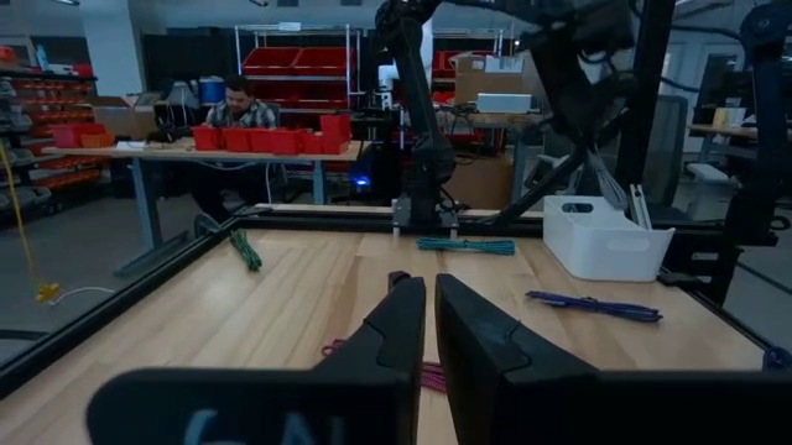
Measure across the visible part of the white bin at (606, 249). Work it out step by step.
Real size ~ 19.8 cm
Edge pixels: (543, 236), (668, 241)
Apparent size = sqrt((668 - 543)**2 + (241 - 236)**2) = 125 px
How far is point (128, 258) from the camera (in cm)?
274.7
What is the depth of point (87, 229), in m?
3.312
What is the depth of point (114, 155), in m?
2.268
